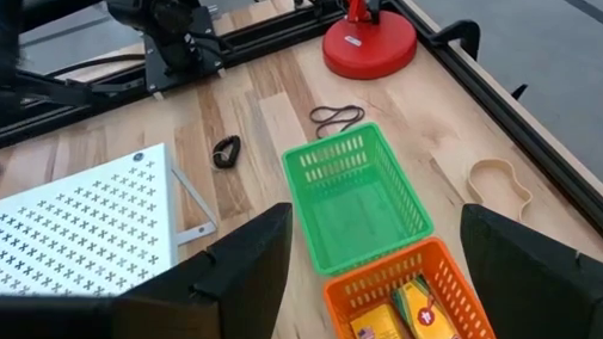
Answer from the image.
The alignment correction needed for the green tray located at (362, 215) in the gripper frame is 1.3 cm to the right and 16.3 cm down.
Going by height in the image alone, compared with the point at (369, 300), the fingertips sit higher.
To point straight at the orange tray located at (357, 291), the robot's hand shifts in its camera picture down.
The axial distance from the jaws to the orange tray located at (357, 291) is 18.8 cm.
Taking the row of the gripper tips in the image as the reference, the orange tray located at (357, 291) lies below it.
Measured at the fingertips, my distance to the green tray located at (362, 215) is 33.0 cm.
